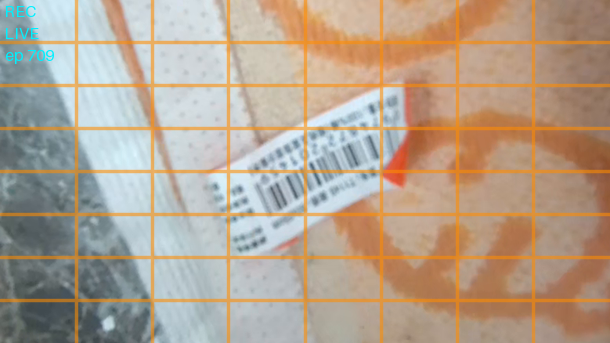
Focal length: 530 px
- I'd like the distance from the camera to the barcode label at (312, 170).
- Estimated at 9.3 cm.
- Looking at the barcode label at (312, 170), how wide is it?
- Probably around 1.7 cm.
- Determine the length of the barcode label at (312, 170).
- Probably 3.7 cm.
